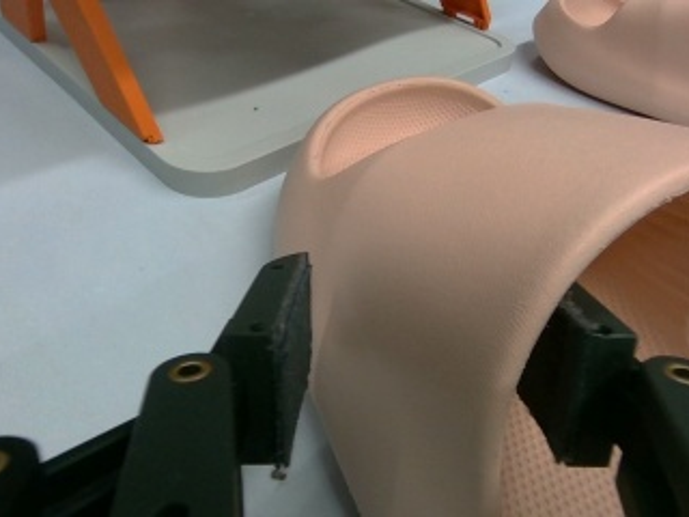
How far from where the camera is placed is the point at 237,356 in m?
0.067

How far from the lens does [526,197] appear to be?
72 millimetres

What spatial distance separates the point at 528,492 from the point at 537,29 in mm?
288

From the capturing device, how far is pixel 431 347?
72mm

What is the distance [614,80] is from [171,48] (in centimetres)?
24.6

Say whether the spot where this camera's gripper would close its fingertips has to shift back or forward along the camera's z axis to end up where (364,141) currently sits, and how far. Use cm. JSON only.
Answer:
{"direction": "forward", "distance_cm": 5.5}

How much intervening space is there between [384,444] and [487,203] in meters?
0.045

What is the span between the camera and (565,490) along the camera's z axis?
98 millimetres

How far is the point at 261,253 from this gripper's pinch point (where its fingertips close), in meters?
0.067

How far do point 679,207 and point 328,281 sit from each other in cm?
9.0

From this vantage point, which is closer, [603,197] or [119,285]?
[603,197]

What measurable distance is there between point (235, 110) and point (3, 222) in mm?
99

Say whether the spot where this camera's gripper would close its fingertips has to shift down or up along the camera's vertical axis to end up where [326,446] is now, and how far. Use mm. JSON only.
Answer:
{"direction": "down", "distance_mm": 40}

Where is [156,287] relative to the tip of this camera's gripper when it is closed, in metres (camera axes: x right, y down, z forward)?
(-0.074, 0.002, 0.037)

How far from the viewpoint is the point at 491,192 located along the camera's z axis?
7.6 centimetres

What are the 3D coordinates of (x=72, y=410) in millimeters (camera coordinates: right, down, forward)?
(-68, 38, 120)

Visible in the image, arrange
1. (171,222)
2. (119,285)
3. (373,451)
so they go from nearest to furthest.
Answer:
(373,451) → (119,285) → (171,222)

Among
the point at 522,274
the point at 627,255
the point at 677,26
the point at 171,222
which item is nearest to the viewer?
the point at 522,274

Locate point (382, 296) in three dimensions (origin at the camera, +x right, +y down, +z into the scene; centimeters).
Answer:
(0.7, 0.7, 8.3)

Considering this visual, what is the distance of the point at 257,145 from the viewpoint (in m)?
0.193

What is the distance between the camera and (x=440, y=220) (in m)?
0.078

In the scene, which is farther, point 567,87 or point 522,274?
point 567,87

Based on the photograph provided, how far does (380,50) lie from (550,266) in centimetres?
24.2

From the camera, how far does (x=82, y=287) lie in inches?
5.79

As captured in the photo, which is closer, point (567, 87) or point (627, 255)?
point (627, 255)

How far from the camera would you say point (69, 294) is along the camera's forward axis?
5.71 inches

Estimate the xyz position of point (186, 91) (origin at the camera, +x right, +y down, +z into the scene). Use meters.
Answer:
(-0.073, -0.077, 0.218)
